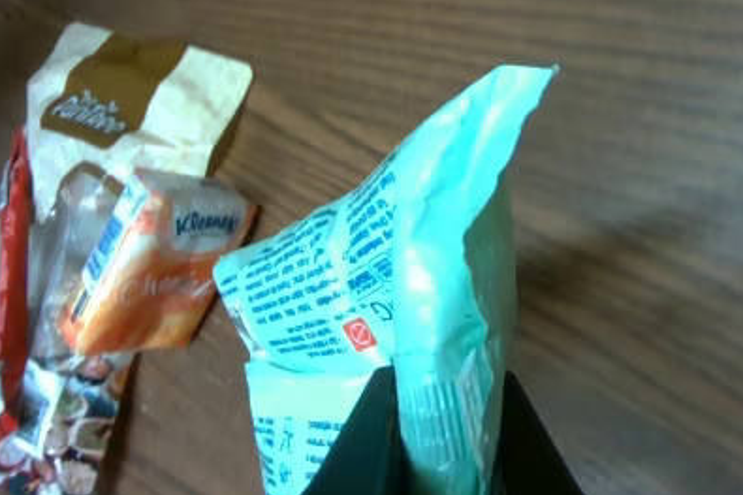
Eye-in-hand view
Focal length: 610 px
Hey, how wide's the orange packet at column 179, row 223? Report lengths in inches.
2.1

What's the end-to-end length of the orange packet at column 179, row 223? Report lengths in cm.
7.7

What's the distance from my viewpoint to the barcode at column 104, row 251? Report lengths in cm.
23.0

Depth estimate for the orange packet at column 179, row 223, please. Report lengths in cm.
23.4

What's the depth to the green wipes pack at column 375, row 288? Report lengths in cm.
9.8

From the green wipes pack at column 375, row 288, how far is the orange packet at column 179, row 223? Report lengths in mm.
165

